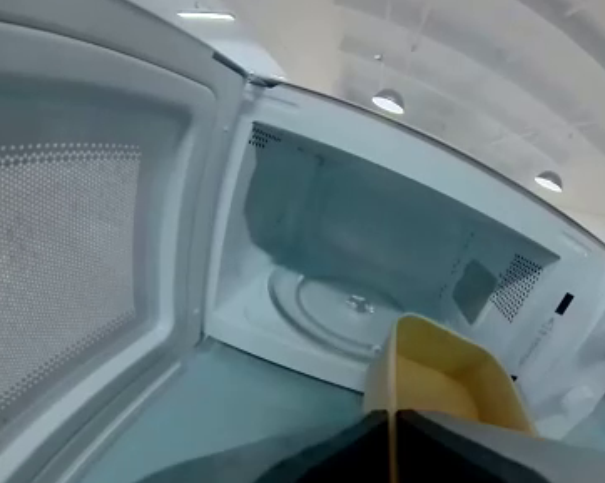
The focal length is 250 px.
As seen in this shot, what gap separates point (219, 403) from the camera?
0.685 ft

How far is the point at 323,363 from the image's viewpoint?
0.232m

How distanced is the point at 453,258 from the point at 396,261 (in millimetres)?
105

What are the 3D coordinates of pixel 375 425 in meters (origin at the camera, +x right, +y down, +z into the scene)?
(0.024, 0.071, 0.079)

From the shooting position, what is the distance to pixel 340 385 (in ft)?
0.825

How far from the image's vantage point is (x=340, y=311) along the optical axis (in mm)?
314

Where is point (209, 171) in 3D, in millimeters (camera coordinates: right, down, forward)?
(-67, -50, 189)

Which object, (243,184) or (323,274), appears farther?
(323,274)

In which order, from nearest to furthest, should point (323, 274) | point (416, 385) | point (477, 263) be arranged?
1. point (416, 385)
2. point (477, 263)
3. point (323, 274)

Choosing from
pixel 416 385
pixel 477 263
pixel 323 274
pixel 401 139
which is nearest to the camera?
pixel 416 385

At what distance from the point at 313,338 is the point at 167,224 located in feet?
0.549

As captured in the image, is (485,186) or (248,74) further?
(248,74)

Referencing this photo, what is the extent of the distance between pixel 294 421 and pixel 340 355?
0.256 ft

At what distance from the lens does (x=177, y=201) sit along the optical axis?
0.569 feet

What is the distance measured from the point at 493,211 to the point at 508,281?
4.61 inches

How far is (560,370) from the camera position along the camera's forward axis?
0.125 meters

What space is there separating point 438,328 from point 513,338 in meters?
0.108

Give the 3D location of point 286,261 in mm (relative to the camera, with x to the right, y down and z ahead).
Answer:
(-25, 31, 401)

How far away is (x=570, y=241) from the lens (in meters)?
0.133

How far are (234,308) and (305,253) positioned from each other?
0.212 m

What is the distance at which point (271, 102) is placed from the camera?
191 millimetres

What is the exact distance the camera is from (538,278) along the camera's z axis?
0.161 metres
